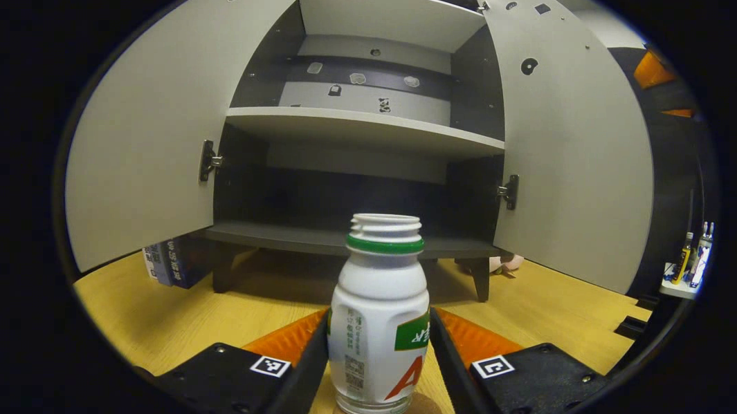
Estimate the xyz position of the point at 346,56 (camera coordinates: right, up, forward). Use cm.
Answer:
(-7.5, 49.5, 49.8)

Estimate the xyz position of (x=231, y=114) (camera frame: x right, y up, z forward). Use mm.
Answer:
(-205, 152, 253)

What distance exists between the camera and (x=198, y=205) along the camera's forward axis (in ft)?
0.75

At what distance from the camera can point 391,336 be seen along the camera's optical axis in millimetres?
88

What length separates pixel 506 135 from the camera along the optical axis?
303 mm

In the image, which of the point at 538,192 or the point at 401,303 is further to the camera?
the point at 538,192

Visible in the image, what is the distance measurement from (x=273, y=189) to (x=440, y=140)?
38.7 cm

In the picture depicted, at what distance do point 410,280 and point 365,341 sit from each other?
0.137 ft

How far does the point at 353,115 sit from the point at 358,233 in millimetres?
237

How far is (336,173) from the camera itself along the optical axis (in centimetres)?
50.4

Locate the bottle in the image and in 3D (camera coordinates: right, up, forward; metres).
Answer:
(381,316), at (0.005, -0.056, 0.088)

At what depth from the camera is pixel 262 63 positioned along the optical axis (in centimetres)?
30.6

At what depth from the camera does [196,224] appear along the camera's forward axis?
0.746ft

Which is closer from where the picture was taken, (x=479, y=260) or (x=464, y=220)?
(x=479, y=260)

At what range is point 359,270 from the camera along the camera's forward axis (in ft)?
0.32

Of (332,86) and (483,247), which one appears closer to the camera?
(483,247)

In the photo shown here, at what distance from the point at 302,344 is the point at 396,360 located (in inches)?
1.94

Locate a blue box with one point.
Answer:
(171, 262)

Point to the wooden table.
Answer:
(151, 312)

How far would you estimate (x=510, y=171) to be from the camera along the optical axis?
29.7cm

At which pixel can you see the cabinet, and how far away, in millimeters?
[358, 133], 351 millimeters
